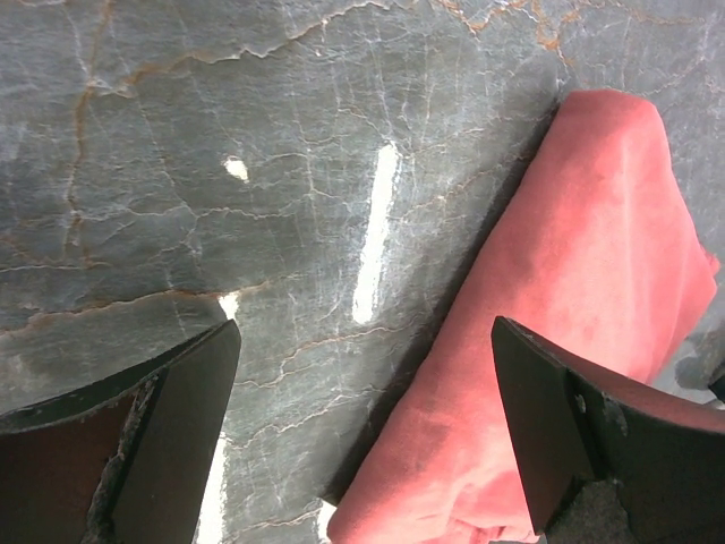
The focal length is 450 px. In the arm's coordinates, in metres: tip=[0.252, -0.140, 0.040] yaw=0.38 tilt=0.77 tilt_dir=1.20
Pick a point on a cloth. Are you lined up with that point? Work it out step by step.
Cloth: at (593, 257)
Going straight down, the gripper lands at: (318, 297)
Offset right in the image ≈ 0.116 m
Offset up in the image ≈ 0.007 m
Image right, in the arm's axes = (cos(yaw), sin(yaw)) = (cos(0.38), sin(0.38)) = (0.929, 0.371)
Image up, in the arm's axes = (-sin(yaw), cos(yaw)) = (-0.371, 0.929)
Move = offset right * image right + offset up * image up = 0.116 * (0.929, 0.371) + 0.007 * (-0.371, 0.929) = (0.105, 0.050) m
Goal = tip + move = (0.252, -0.140) + (0.105, 0.050) = (0.357, -0.090) m
Distance to move = sqrt(0.105^2 + 0.050^2) = 0.116 m
Lined up (within 0.02 m)? 0.116 >= 0.02, so no
